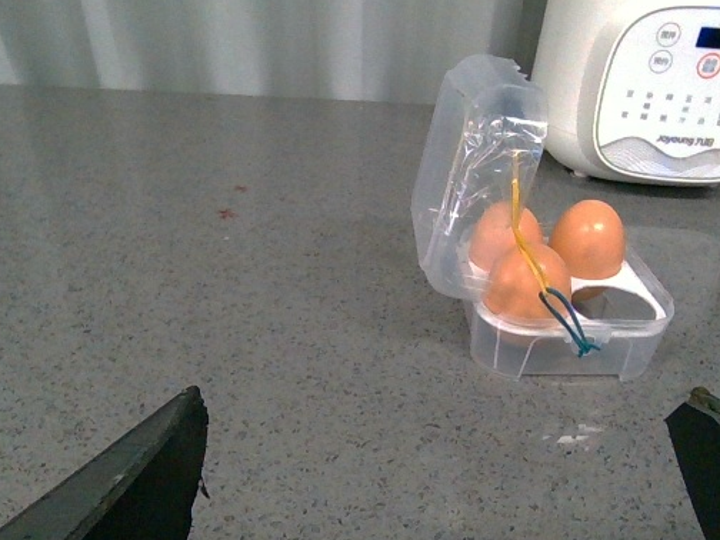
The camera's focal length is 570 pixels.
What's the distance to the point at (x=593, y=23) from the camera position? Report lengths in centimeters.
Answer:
44.3 cm.
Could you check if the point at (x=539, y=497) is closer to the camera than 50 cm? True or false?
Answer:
True.
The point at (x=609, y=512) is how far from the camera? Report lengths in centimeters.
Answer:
20.8 cm.
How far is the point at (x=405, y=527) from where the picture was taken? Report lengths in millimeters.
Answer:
202 mm.
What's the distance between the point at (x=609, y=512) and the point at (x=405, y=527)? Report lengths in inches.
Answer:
3.1 in.
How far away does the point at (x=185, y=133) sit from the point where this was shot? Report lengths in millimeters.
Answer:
611 mm.
